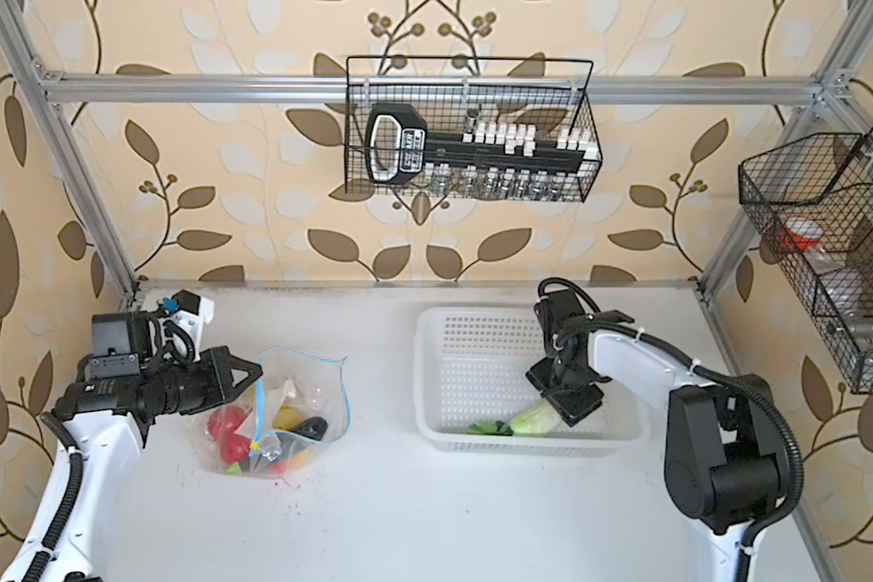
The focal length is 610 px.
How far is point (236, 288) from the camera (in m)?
1.223
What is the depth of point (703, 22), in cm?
87.5
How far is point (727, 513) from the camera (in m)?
0.573
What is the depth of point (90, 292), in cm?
115.5
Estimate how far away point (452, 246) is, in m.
1.192
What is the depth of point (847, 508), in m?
0.901
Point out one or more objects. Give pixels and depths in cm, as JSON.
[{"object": "red capped clear bottle", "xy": [804, 233], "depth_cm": 81.8}]
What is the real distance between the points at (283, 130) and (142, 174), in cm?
26.7
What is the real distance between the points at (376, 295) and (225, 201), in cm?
34.0
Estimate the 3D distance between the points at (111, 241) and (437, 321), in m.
0.640
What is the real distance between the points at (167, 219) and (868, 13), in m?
1.132
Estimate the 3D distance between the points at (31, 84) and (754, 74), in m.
1.088
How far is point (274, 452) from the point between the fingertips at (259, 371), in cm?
11.4
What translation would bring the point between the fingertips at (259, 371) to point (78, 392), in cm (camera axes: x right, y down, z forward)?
-12.8, 1.2, -22.7
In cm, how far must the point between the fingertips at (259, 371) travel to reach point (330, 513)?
26.7
